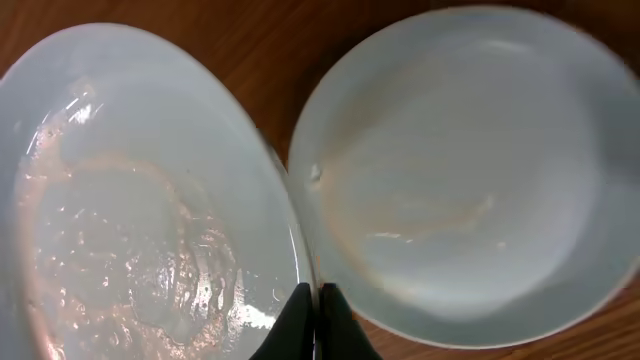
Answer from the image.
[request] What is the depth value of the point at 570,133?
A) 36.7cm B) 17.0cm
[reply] B) 17.0cm
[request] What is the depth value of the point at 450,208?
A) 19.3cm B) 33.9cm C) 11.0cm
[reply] A) 19.3cm
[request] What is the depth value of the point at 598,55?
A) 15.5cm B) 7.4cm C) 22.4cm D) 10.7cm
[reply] A) 15.5cm
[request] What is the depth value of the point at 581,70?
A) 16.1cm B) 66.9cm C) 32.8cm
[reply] A) 16.1cm
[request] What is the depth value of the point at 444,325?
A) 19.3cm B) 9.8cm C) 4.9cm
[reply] A) 19.3cm
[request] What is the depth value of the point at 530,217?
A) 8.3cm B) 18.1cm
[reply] B) 18.1cm
